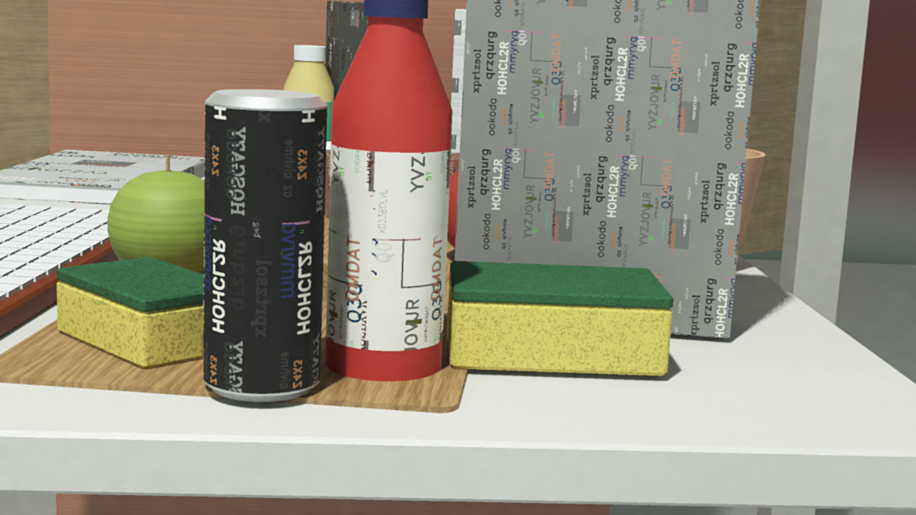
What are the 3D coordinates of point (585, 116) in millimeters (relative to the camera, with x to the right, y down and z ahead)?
(69, -77, 707)

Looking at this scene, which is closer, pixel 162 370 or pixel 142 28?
pixel 162 370

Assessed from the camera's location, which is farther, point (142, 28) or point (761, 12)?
point (761, 12)

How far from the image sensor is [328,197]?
1.037 metres

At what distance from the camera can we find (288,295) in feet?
1.850

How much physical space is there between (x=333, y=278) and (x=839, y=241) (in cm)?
160.2

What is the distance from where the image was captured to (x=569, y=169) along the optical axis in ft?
2.340

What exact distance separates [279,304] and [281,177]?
2.18 inches

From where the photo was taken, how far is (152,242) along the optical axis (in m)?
0.765

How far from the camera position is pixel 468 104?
2.339 ft

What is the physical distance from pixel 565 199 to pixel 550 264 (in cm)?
3.8

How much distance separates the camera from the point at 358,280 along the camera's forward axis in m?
0.605

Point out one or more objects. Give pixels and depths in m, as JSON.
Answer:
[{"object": "sponge", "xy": [134, 310], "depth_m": 0.614}, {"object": "can", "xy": [263, 242], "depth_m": 0.555}]

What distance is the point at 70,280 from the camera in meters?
0.654

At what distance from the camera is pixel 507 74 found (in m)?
0.707

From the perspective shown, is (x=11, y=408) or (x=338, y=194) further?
(x=338, y=194)

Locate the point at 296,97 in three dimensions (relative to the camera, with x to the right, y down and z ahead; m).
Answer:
(-0.069, -0.068, 0.555)

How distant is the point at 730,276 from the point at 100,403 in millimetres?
343
